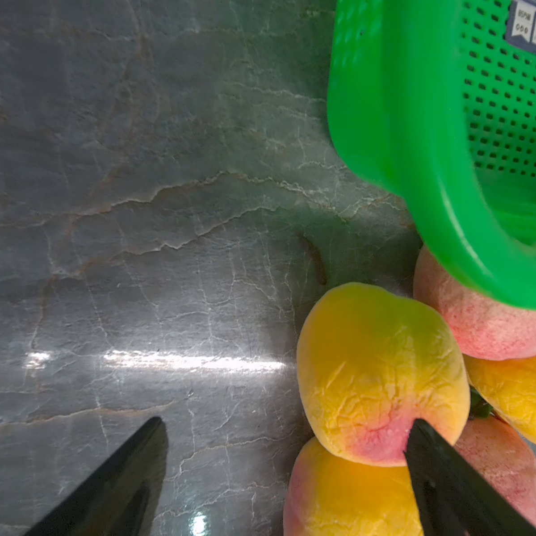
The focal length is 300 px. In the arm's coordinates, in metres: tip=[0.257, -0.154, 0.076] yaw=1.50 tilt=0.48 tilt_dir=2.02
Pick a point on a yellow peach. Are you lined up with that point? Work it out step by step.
Yellow peach: pixel (374, 371)
Where the gripper would land: (227, 339)
Gap right in the picture ≈ 0.042 m
Gap up in the picture ≈ 0.007 m (measured parallel to the ground, though from here the point appears below the landing spot)
Picture right, in the arm's axes = (cos(yaw), sin(yaw)) = (cos(1.50), sin(1.50)) = (0.071, 0.997)
Picture up, in the arm's axes = (-sin(yaw), cos(yaw)) = (-0.997, 0.071)
Move = gap right × picture right + gap up × picture up = 0.042 × (0.071, 0.997) + 0.007 × (-0.997, 0.071) = (-0.004, 0.042) m
Goal = tip + move = (0.257, -0.154) + (-0.004, 0.042) = (0.253, -0.112) m
Distance to move = √((-0.004)² + 0.042²) = 0.042 m
Lined up (within 0.02 m)? 0.042 ≥ 0.02, so no
